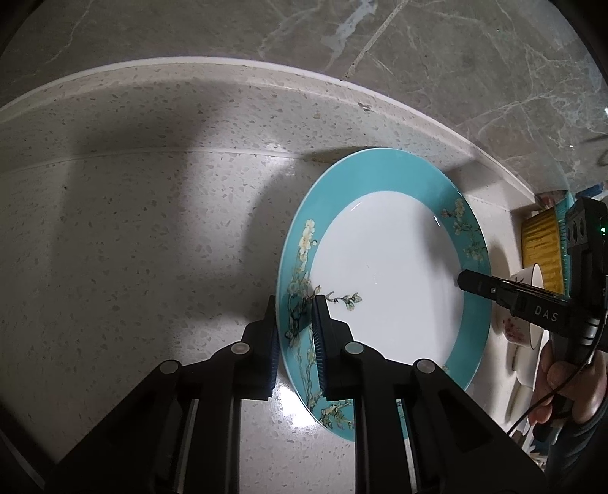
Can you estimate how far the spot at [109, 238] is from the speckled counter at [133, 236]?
0.8 in
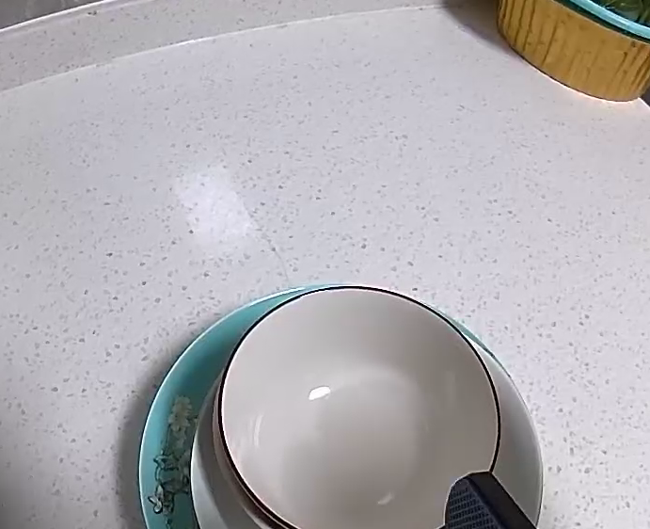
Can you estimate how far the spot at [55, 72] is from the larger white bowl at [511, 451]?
18.5 in
